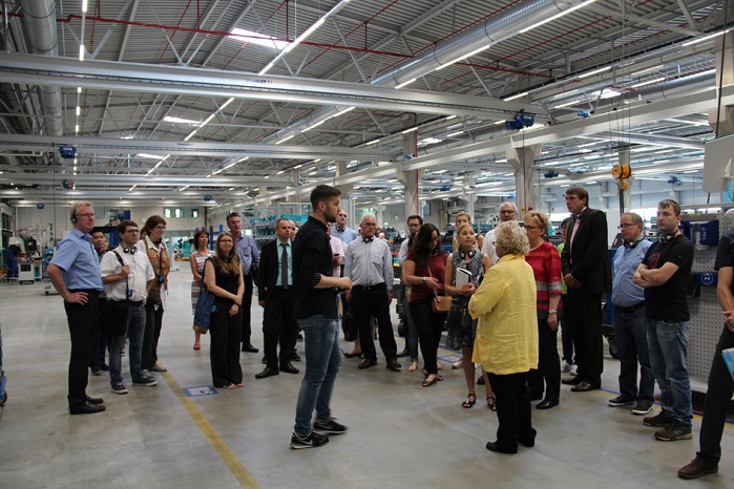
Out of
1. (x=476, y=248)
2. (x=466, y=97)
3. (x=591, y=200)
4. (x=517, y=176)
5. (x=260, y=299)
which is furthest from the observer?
(x=591, y=200)

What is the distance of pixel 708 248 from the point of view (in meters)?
4.61

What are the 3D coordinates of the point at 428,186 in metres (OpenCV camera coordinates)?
(3.16, -2.97, 27.52)

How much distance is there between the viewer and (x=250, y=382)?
5492mm

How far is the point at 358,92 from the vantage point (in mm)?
9445

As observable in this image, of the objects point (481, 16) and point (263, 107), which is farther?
point (263, 107)

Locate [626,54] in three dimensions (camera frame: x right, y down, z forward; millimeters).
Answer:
(4762, -3499, 9914)

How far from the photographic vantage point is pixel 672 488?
299cm

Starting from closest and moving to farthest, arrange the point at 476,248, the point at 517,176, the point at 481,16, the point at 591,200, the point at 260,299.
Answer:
1. the point at 476,248
2. the point at 260,299
3. the point at 481,16
4. the point at 517,176
5. the point at 591,200

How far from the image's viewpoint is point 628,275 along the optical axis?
14.5ft

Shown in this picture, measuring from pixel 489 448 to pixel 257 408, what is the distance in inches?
80.0

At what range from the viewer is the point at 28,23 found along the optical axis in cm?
668

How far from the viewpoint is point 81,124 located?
1622 cm

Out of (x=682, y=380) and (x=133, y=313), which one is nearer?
(x=682, y=380)

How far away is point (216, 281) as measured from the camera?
17.2 feet

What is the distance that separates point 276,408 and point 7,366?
3995 millimetres

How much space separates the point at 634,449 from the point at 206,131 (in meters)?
16.6

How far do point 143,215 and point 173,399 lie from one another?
36.0m

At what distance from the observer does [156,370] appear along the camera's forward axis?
6.07m

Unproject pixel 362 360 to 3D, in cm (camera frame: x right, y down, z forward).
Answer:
(-5, 137, 639)

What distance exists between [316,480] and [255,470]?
423 millimetres

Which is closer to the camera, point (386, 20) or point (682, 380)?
point (682, 380)

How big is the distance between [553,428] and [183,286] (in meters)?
15.7
